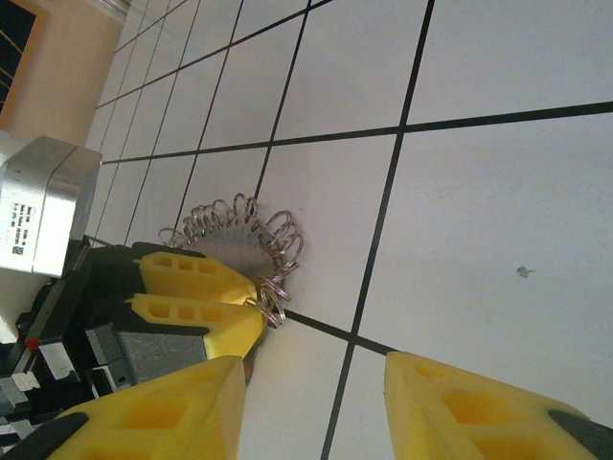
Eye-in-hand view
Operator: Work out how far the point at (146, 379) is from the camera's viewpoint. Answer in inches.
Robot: 6.3 inches
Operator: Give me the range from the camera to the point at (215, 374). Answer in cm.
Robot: 7.8 centimetres
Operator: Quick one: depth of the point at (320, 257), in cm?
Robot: 19.6 centimetres
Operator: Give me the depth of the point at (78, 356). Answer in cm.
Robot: 14.6 centimetres
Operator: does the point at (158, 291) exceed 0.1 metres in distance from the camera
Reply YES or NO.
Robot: YES
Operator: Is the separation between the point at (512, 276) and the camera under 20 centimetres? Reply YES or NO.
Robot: YES
